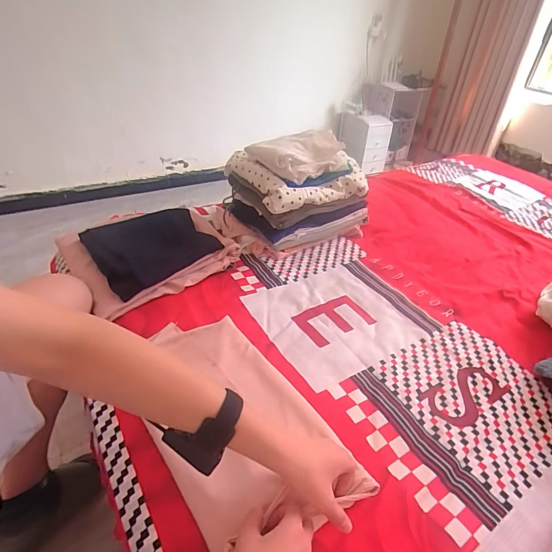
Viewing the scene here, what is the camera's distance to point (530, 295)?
83.9 cm

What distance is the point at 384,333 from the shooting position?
2.360 feet

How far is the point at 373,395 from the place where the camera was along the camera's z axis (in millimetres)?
587

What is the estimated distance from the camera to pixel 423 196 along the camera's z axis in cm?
131.3

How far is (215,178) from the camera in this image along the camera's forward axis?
2.736 meters

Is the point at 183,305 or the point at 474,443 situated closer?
the point at 474,443

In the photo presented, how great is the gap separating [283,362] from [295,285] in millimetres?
253

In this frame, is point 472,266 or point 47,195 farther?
point 47,195

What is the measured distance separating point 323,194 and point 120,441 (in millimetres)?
704

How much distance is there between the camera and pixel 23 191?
2.267 meters

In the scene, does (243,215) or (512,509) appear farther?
(243,215)

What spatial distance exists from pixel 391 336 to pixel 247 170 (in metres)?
0.568

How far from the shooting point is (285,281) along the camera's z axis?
86.1 cm

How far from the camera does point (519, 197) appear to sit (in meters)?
1.355

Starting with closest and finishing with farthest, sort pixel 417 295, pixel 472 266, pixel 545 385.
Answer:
1. pixel 545 385
2. pixel 417 295
3. pixel 472 266

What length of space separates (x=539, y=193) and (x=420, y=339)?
1159 mm

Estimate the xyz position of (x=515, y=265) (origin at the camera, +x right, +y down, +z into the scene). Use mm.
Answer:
(694, -31, 933)

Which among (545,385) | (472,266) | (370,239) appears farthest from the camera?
(370,239)

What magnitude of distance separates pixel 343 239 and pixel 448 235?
34.6 cm

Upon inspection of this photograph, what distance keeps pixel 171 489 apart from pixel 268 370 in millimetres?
227

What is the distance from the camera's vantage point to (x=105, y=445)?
561 millimetres

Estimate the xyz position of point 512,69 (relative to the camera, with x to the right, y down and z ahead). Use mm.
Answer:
(1549, -1341, 2180)

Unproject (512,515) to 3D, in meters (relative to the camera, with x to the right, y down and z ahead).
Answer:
(0.329, 0.332, 0.428)
